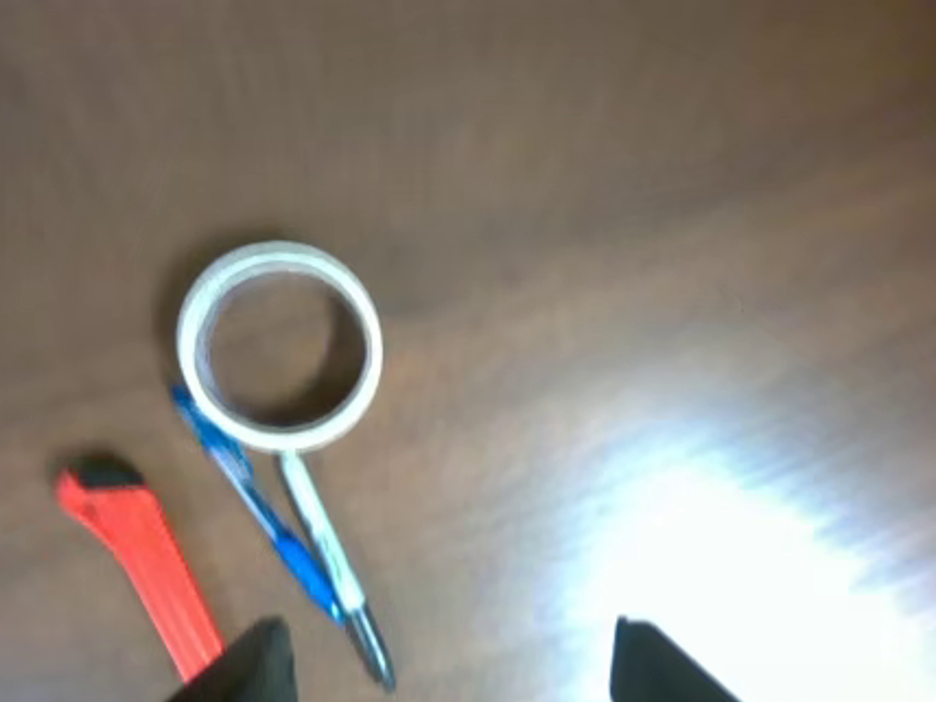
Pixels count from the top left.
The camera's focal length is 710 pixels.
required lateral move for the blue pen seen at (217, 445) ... left
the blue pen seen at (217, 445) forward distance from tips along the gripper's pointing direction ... 22 centimeters
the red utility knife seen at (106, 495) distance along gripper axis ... 20 centimeters
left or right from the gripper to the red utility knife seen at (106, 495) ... left
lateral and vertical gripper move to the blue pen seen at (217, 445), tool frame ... 11 centimeters left / 9 centimeters down
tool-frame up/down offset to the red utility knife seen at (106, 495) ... 10 centimeters down
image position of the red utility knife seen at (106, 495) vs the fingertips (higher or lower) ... higher
